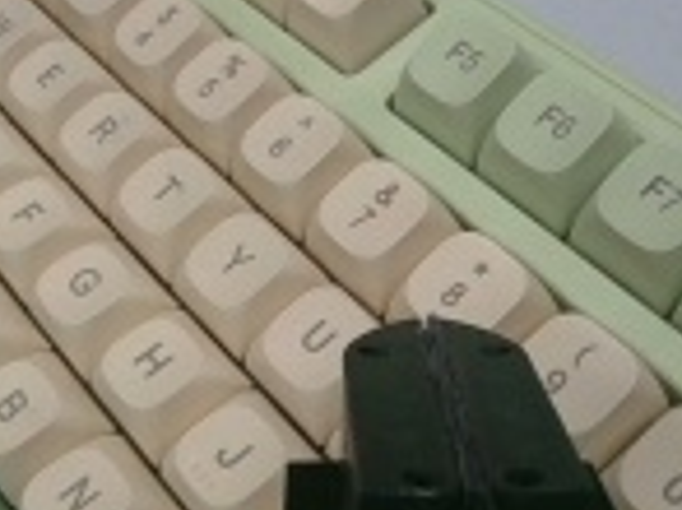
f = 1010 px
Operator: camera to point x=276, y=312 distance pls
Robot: About 14.3 centimetres.
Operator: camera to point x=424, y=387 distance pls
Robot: About 9.2 centimetres.
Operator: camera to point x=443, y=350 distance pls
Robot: About 10.0 centimetres.
